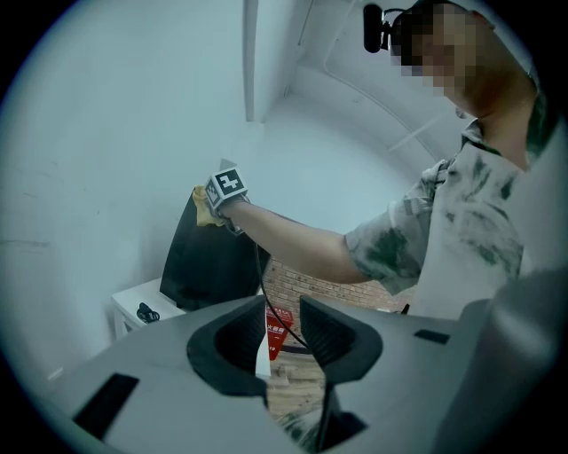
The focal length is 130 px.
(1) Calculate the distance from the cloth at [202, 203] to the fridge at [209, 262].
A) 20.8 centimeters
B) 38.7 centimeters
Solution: A)
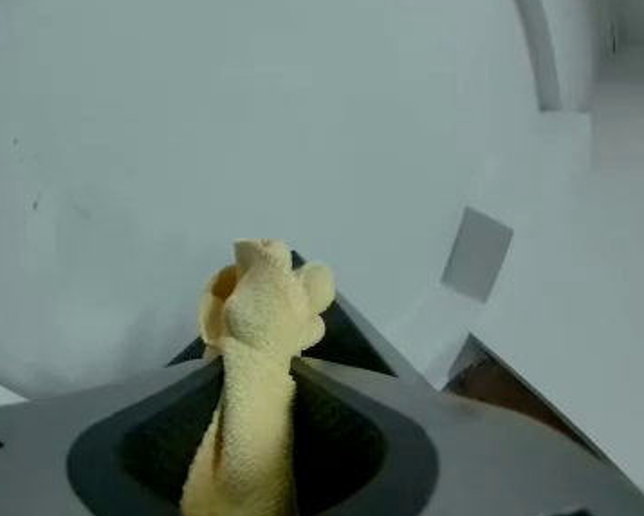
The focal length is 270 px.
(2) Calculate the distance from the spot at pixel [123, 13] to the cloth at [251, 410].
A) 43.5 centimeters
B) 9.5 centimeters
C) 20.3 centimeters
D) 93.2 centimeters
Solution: A)
